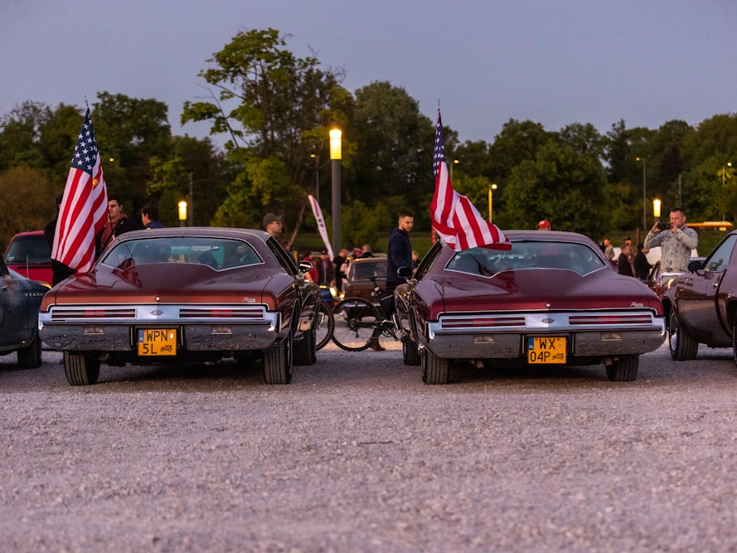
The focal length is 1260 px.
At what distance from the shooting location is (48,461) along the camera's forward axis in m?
6.83

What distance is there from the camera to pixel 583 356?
10875mm

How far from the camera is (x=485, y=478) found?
605 cm

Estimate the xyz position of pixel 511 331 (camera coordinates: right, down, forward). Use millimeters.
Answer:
(1164, 444, 10237)

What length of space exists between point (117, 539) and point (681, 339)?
10.00 metres

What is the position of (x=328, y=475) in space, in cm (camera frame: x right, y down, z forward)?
(-20, 98, 620)

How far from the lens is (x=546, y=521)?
5032 millimetres

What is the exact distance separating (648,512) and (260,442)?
2726mm

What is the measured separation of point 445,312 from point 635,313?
5.12 ft

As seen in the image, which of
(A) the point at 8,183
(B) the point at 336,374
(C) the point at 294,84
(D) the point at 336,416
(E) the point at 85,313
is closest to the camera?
(D) the point at 336,416

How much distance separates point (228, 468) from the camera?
6.43 meters

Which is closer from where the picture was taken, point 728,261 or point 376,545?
point 376,545

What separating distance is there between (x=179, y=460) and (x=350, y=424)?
4.83 feet

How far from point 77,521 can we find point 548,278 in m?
6.37

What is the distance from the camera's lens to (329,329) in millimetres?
17034

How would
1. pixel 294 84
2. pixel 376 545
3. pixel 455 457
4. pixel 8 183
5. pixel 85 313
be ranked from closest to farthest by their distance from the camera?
pixel 376 545 → pixel 455 457 → pixel 85 313 → pixel 294 84 → pixel 8 183

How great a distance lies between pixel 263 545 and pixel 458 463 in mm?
2012

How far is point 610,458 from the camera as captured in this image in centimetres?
659

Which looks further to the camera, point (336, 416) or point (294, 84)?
point (294, 84)

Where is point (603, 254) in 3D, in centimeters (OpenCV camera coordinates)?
(221, -21, 1187)

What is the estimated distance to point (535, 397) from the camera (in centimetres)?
945

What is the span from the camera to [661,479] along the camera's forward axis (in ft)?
19.5

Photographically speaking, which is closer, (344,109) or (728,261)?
(728,261)
